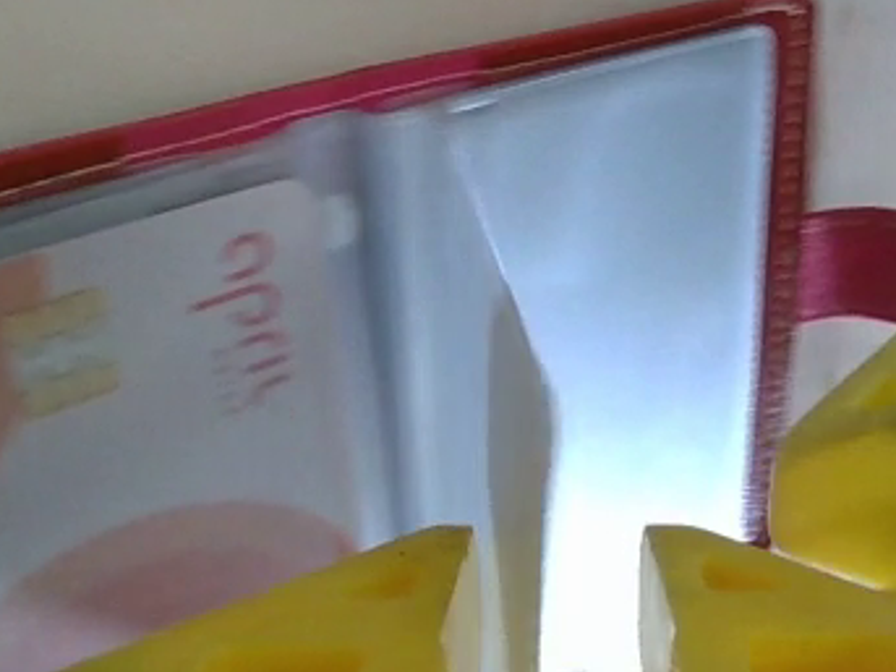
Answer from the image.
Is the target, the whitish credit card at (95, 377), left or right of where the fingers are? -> left
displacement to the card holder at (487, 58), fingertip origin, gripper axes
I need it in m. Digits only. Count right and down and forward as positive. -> [-0.008, -0.033, 0.048]
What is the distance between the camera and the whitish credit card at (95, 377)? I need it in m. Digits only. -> 0.098
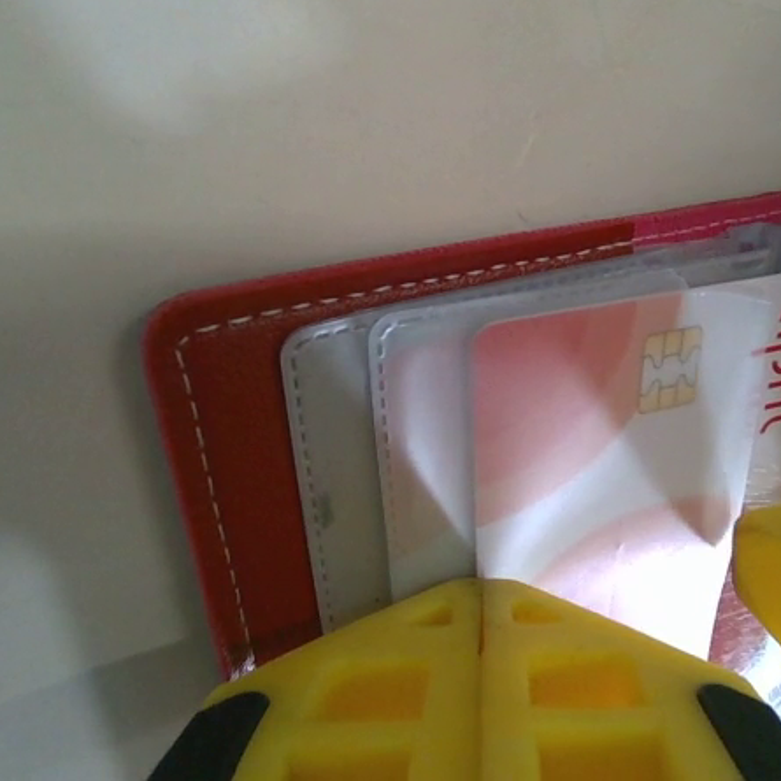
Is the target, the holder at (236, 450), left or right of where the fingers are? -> left
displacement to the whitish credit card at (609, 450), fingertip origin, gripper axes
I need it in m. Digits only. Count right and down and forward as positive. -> [0.017, -0.022, 0.008]
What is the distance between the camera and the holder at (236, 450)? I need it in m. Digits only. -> 0.073
